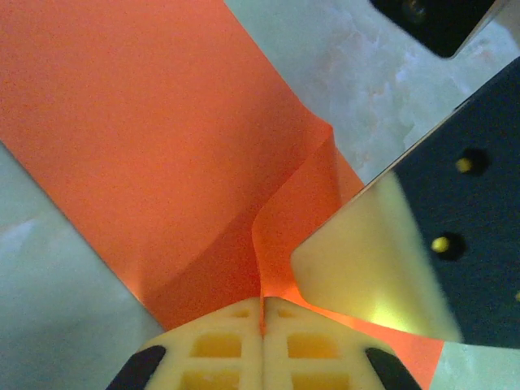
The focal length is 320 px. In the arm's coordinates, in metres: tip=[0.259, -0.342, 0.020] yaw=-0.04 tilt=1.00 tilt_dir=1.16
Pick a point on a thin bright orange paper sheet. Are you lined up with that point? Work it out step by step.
Thin bright orange paper sheet: pixel (147, 113)
Going straight down, the gripper lands at: (252, 296)
Error right in the image ~ -0.041 m
Error up in the image ~ 0.053 m
Image right, in the arm's axes = (cos(yaw), sin(yaw)) = (cos(-0.04), sin(-0.04)) = (0.999, -0.040)
Image up, in the arm's axes = (-sin(yaw), cos(yaw)) = (0.040, 0.999)
Move = error right * image right + error up * image up = -0.041 * (0.999, -0.040) + 0.053 * (0.040, 0.999) = (-0.039, 0.055) m
Target = tip + move = (0.259, -0.342) + (-0.039, 0.055) = (0.220, -0.287) m
Distance to move = sqrt((-0.039)**2 + 0.055**2) = 0.067 m
Lined up (within 0.02 m)? 0.067 >= 0.02, so no
